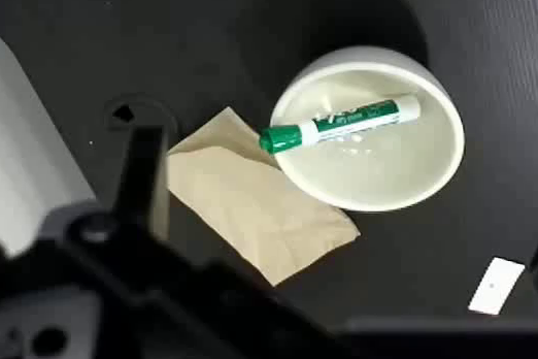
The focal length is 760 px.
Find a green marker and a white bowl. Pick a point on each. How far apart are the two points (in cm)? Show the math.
Green marker: pixel (400, 109), depth ≈ 53.1 cm
White bowl: pixel (377, 171), depth ≈ 56.1 cm
Offset across the image ≈ 4.9 cm
Depth offset = 56.1 - 53.1 = 3.0 cm
Distance = sqrt(offset across the image^2 + depth offset^2) = sqrt(4.9^2 + 3.0^2) = 5.7 cm
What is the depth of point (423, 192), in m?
0.522
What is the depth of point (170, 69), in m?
0.589
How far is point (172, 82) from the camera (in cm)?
59.7
